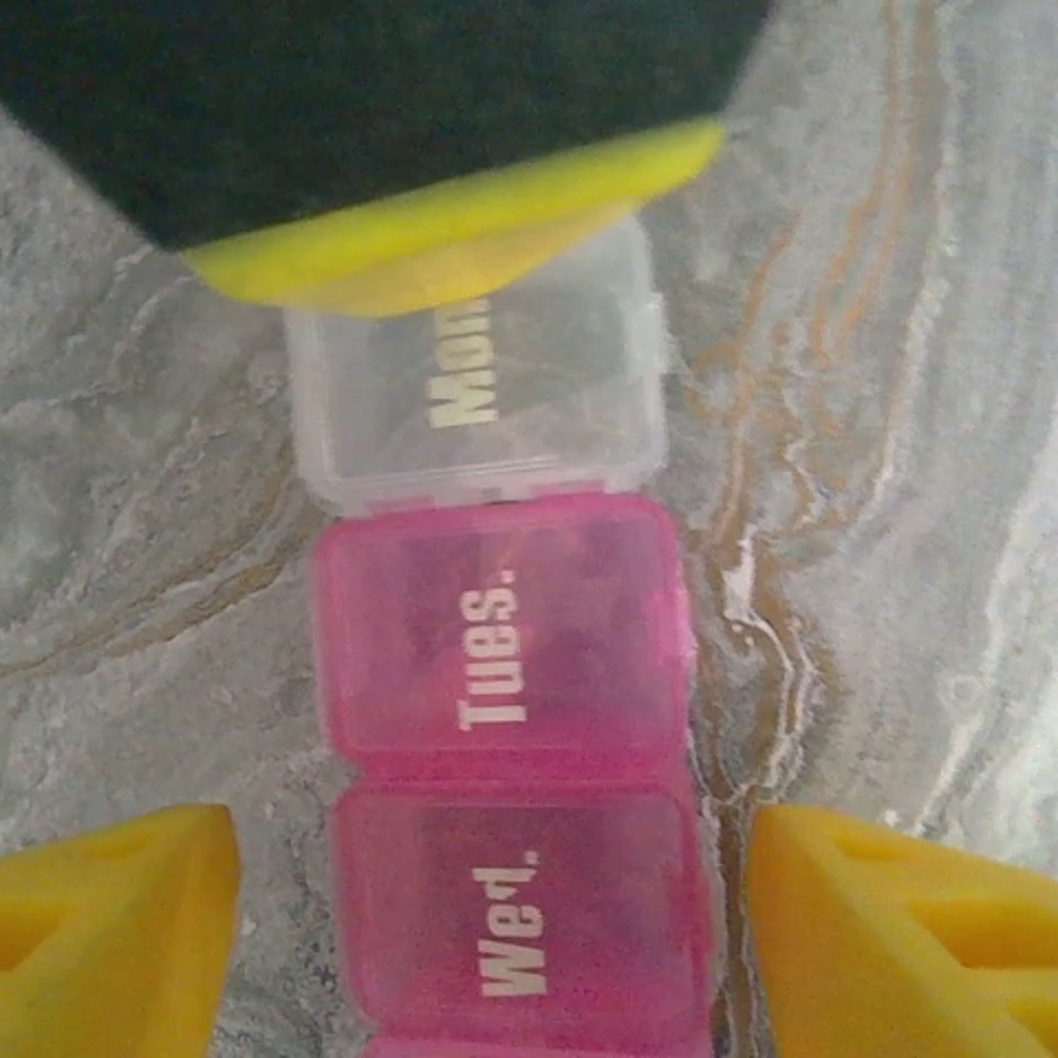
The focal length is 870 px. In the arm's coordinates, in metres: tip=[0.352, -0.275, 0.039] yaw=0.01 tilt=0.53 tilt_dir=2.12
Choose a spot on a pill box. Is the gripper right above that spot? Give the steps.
Pill box: pixel (499, 627)
Going straight down, the gripper lands at: (490, 855)
Gap right in the picture ~ 0.001 m
Gap up in the picture ~ 0.025 m
Picture right, in the arm's axes = (cos(yaw), sin(yaw)) = (cos(0.01), sin(0.01)) = (1.000, 0.010)
Picture up, in the arm's axes = (-sin(yaw), cos(yaw)) = (-0.010, 1.000)
Move = gap right * picture right + gap up * picture up = 0.001 * (1.000, 0.010) + 0.025 * (-0.010, 1.000) = (0.001, 0.025) m
New position = tip + move = (0.352, -0.275) + (0.001, 0.025) = (0.353, -0.250) m
Distance to move = sqrt(0.001**2 + 0.025**2) = 0.025 m
Lined up (within 0.02 m)? 0.025 >= 0.02, so no
